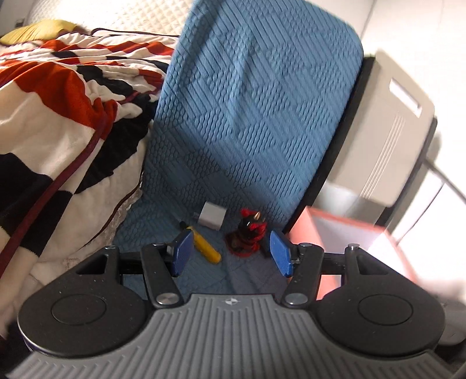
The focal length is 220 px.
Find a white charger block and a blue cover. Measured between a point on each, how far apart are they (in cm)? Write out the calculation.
White charger block: at (212, 215), depth ~ 46.8 cm
Blue cover: at (261, 77), depth ~ 37.9 cm
Difference in the image plane ~ 28.9 cm
Depth difference = 46.8 - 37.9 = 8.9 cm
Distance = sqrt(difference in the image plane**2 + depth difference**2) = sqrt(28.9**2 + 8.9**2) = 30.2 cm
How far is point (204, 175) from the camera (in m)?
0.45
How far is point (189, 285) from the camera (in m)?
0.33
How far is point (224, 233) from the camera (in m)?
0.47
